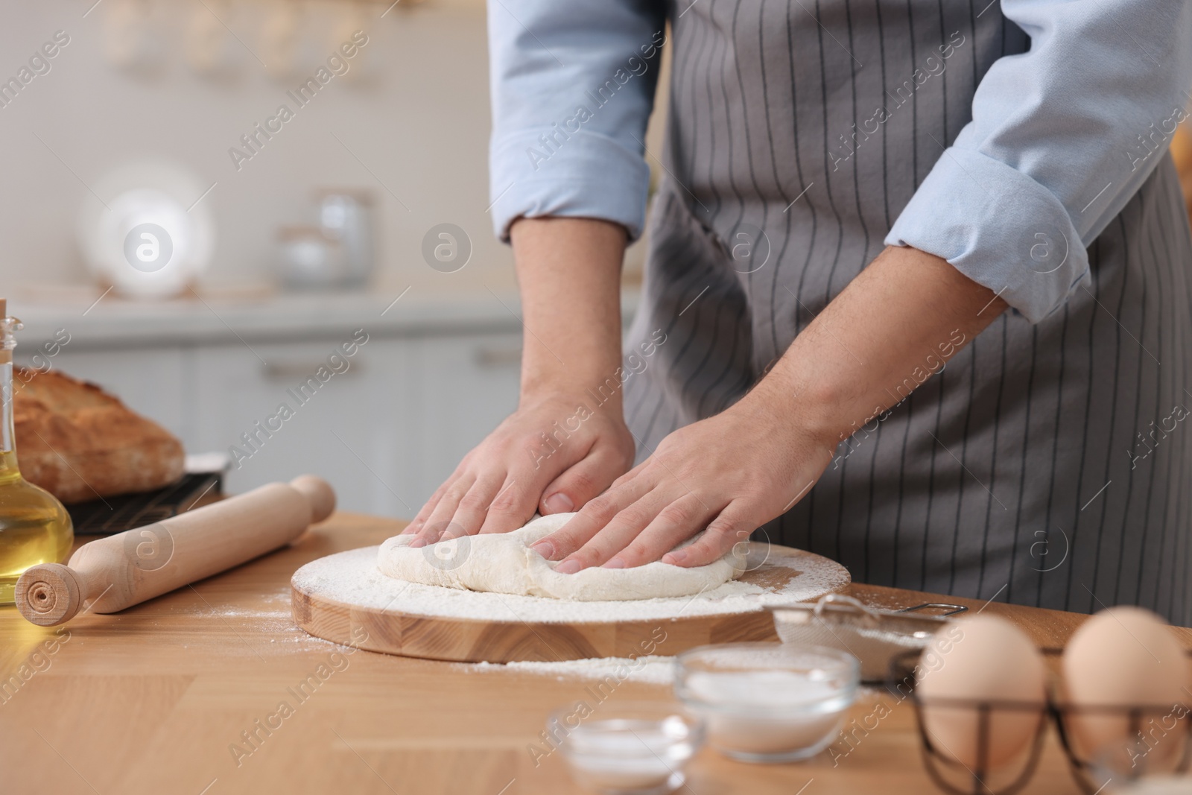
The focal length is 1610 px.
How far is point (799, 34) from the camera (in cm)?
106.9
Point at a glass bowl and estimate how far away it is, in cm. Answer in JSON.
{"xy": [768, 697], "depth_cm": 69.7}
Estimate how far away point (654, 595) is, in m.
0.881
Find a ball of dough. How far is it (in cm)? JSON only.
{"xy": [538, 571], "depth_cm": 88.3}
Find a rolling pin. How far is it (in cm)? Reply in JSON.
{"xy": [173, 550], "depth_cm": 93.0}
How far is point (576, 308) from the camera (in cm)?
110.3
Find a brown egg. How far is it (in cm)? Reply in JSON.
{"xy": [977, 681], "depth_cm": 63.6}
